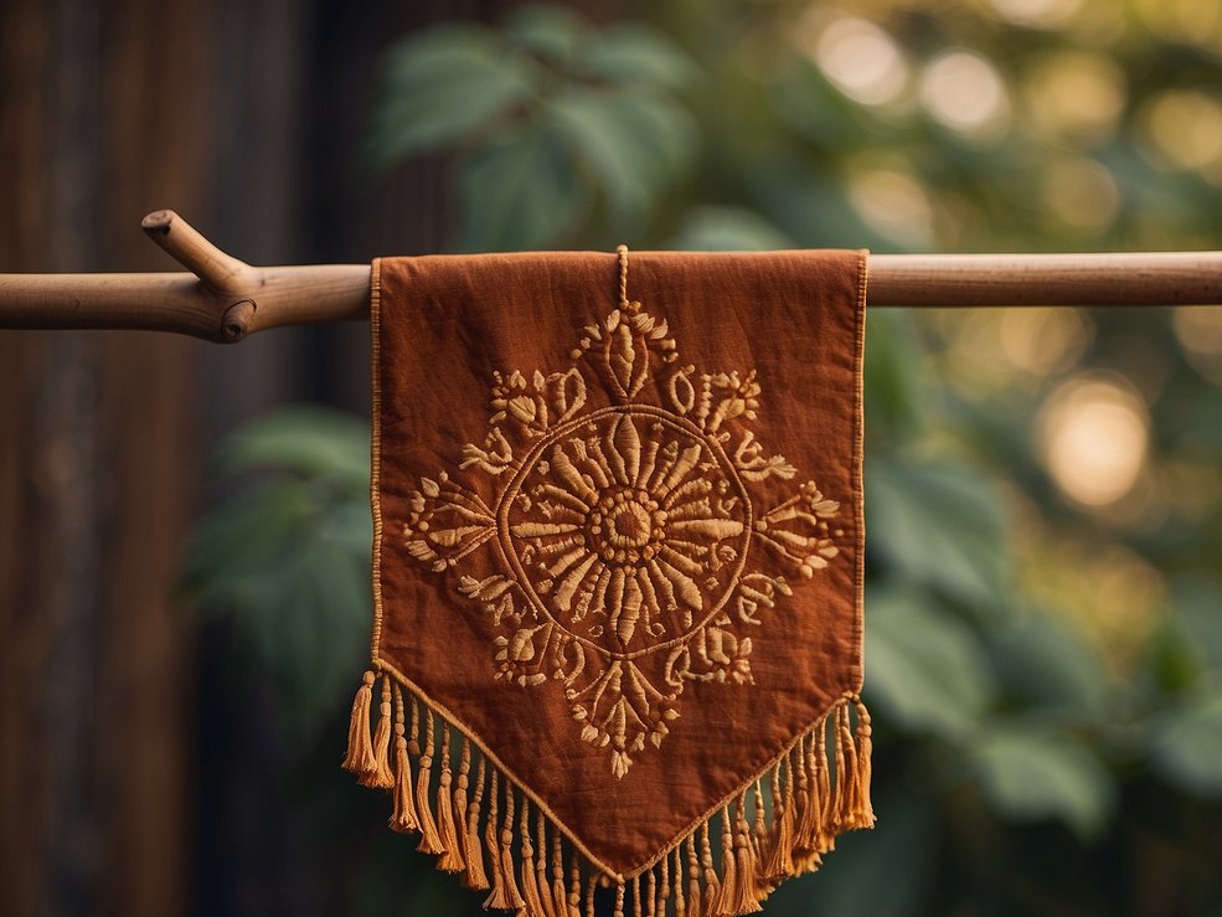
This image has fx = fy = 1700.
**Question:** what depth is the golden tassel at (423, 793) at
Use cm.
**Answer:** Roughly 67.9 centimetres.

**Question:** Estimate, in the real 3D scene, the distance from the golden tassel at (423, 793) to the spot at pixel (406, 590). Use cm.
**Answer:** 8.5 centimetres

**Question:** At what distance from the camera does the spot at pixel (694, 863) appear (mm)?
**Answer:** The camera is 695 millimetres from the spot at pixel (694, 863).

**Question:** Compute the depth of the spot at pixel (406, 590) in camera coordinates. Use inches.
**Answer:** Looks like 27.7 inches.

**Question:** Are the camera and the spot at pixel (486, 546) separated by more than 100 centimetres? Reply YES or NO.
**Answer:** NO

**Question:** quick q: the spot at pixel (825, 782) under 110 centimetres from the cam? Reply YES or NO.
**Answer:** YES

